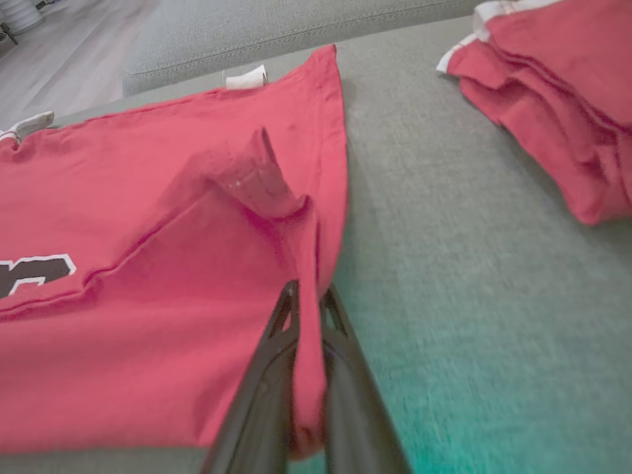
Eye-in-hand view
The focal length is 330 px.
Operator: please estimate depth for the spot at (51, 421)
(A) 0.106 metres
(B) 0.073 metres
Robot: A
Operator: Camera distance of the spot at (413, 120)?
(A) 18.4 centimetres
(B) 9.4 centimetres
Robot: A
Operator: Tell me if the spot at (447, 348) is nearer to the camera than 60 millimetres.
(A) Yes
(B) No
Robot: B
